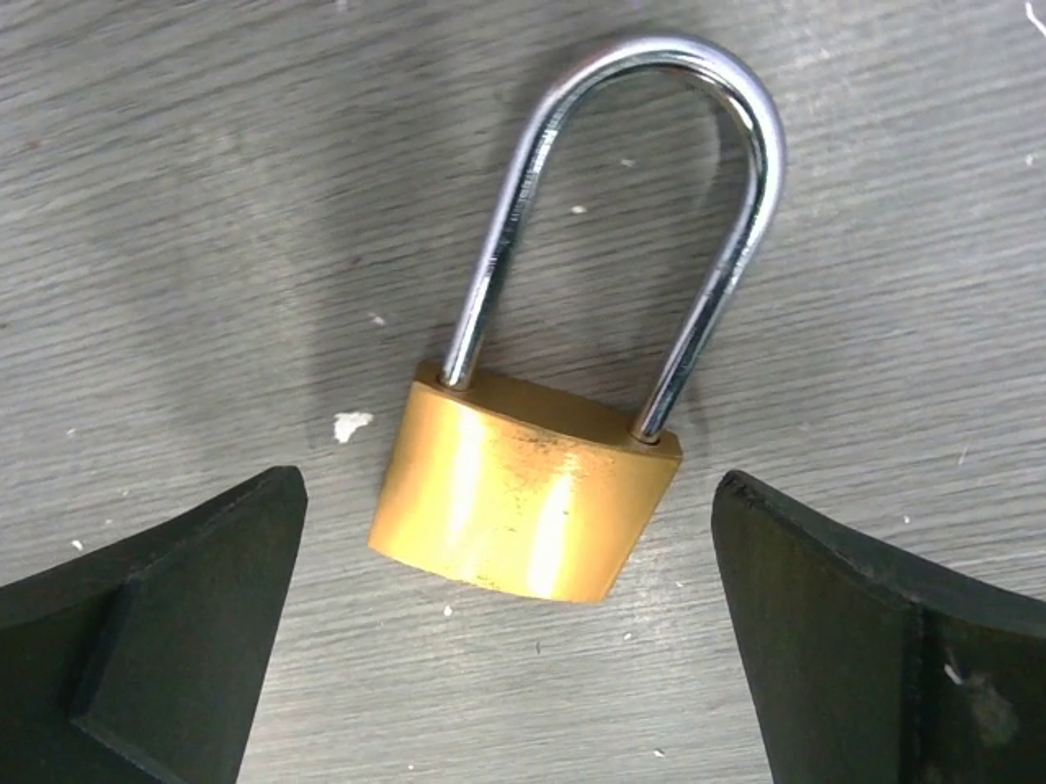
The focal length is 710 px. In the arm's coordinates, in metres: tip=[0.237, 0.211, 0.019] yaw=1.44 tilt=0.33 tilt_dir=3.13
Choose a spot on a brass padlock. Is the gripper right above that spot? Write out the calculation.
Brass padlock: pixel (527, 482)
Going straight down, the gripper lands at: (501, 486)
Offset right in the picture: about 0.005 m
Offset up in the picture: about 0.007 m
Picture right, in the arm's axes = (cos(yaw), sin(yaw)) = (cos(1.44), sin(1.44)) = (0.130, 0.991)
Picture up, in the arm's axes = (-sin(yaw), cos(yaw)) = (-0.991, 0.130)
Move = offset right * picture right + offset up * picture up = 0.005 * (0.130, 0.991) + 0.007 * (-0.991, 0.130) = (-0.006, 0.006) m
New position = tip + move = (0.237, 0.211) + (-0.006, 0.006) = (0.231, 0.217) m
Length of the move = sqrt((-0.006)^2 + 0.006^2) = 0.008 m
Lined up (within 0.02 m)? 0.008 < 0.02, so yes
